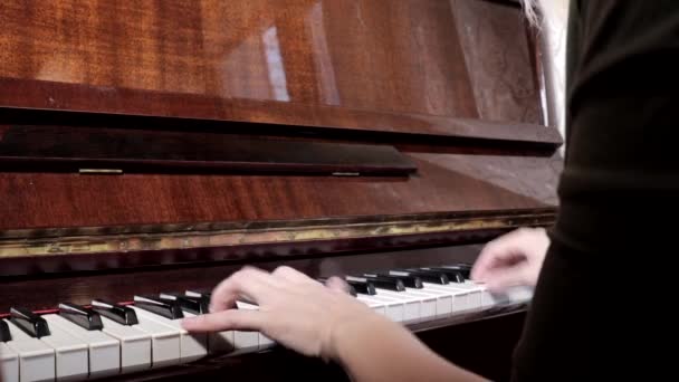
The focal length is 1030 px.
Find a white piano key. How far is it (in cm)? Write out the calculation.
Position in the image: (187, 338)
Edges: (132, 306), (207, 354)
Span in pixels = sqrt((207 - 132)^2 + (354 - 306)^2) = 89 px
Real span ≈ 6.8 cm
Depth = focal length * real span / span in pixels = 1030 * 6.8 / 89 = 78.7 cm
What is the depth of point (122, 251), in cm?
91.0
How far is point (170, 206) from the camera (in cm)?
96.8
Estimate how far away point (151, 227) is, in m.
0.929
